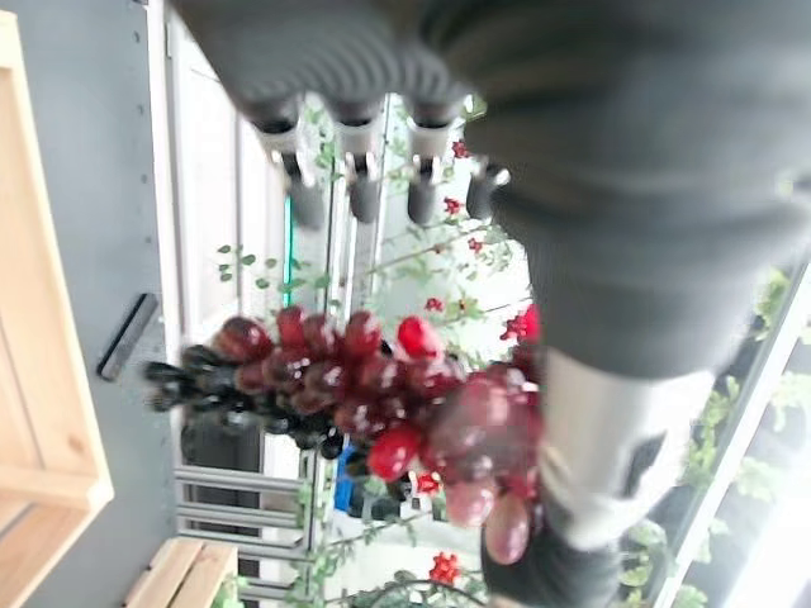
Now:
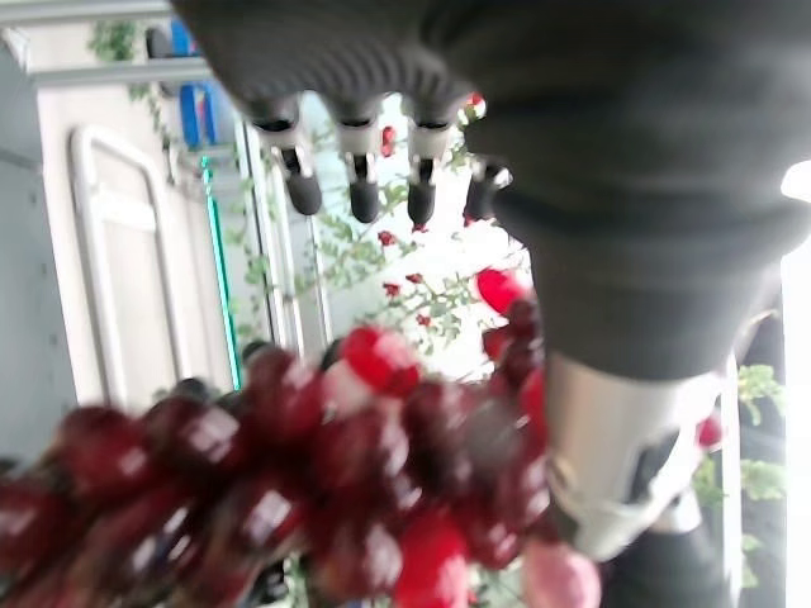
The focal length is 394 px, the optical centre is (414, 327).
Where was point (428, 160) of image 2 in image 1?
on the gripper
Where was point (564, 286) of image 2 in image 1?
on the gripper
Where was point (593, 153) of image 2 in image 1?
on the gripper
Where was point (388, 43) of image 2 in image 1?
on the gripper
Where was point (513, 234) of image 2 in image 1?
on the gripper
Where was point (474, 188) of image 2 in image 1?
on the gripper
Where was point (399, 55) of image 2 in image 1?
on the gripper
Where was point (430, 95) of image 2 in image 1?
on the gripper
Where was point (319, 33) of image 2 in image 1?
on the gripper
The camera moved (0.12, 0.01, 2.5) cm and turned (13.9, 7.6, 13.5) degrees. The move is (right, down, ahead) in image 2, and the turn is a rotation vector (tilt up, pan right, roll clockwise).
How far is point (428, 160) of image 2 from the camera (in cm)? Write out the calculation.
Same point in image 1: it moves with the camera, so can't triangulate
Depth by eye ≈ 16.5 cm
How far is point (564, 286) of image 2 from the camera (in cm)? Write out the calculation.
Same point in image 1: it moves with the camera, so can't triangulate
Depth by eye ≈ 7.3 cm
